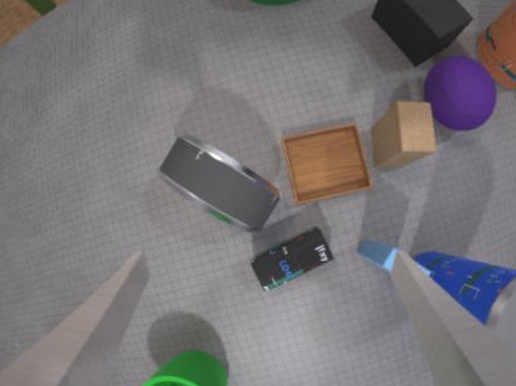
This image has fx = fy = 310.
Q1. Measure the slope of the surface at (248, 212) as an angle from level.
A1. 49°

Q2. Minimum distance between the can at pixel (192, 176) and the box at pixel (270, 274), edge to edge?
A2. 0.019 metres

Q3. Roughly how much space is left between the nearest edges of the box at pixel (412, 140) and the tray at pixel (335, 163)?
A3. 0.009 metres

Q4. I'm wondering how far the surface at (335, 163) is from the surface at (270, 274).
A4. 0.107 metres

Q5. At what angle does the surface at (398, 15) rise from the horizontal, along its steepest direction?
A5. 90°

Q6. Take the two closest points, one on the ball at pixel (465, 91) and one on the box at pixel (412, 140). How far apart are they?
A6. 0.025 metres

